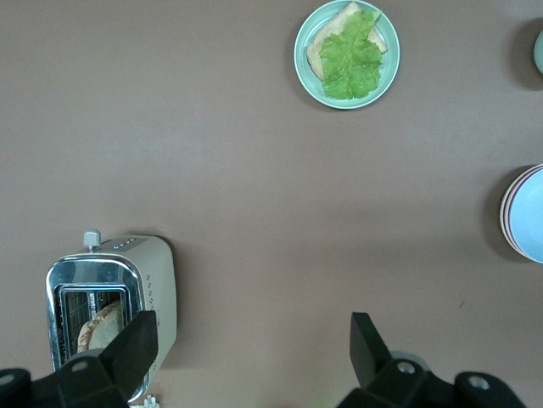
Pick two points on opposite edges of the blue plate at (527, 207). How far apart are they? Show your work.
Actual span ≈ 14.7 cm
Edges: (526, 180), (526, 255)
Span in the image = 255 − 180 = 75 px
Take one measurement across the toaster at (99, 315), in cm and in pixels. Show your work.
Actual span ≈ 21.6 cm
Edges: (47, 315), (176, 315)
Span in the image = 176 − 47 = 129 px
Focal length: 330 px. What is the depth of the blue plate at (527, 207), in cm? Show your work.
Depth = focal length × actual span / span in the image = 330 × 14.7 / 75 = 64.7 cm
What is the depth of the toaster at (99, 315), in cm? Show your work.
Depth = focal length × actual span / span in the image = 330 × 21.6 / 129 = 55.3 cm
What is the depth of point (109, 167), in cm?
66.2
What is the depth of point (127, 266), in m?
0.50
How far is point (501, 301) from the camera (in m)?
0.69
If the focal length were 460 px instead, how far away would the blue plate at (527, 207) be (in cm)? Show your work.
Depth = focal length × actual span / span in the image = 460 × 14.7 / 75 = 90.2 cm
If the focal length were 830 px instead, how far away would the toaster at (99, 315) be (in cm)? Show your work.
Depth = focal length × actual span / span in the image = 830 × 21.6 / 129 = 139.0 cm
